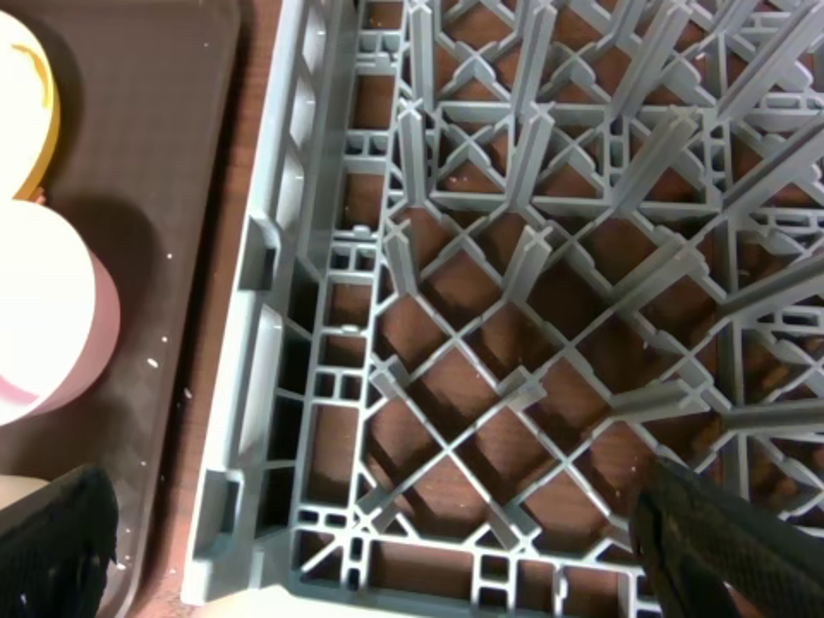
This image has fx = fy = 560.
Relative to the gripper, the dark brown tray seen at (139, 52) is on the left.
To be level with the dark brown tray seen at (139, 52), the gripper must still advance 13.1 inches.
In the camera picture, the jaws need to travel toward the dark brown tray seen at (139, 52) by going up.
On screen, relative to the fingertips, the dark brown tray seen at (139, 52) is higher.
